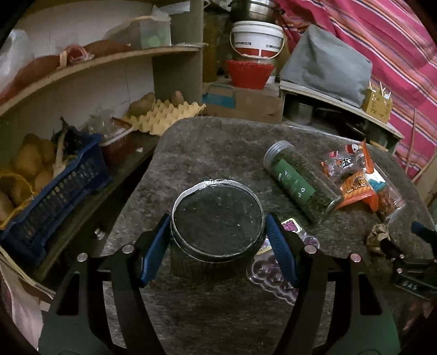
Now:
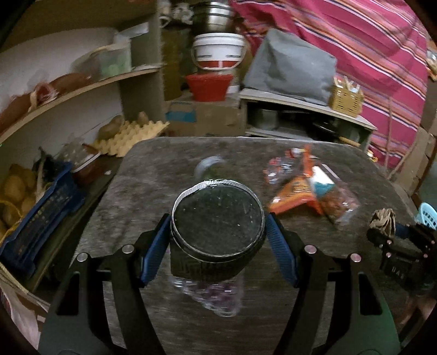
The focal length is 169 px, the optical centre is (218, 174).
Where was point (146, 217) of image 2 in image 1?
hidden
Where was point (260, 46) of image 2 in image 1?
[300, 41]
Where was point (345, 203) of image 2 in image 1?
[394, 202]
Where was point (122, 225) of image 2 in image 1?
hidden
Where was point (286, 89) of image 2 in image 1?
[324, 87]
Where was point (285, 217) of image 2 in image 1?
[347, 210]
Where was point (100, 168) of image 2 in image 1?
[131, 144]
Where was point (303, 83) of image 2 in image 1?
[340, 82]
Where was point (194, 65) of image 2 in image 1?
[232, 50]
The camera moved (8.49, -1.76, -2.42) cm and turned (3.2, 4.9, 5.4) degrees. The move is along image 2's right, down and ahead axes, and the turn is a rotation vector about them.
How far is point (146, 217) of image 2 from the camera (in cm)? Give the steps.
In image 1: hidden, so can't triangulate
Depth ≈ 24.1 cm
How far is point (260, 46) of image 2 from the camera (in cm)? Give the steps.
In image 1: (300, 41)
Lens distortion: too large to triangulate
Depth ≈ 69.2 cm
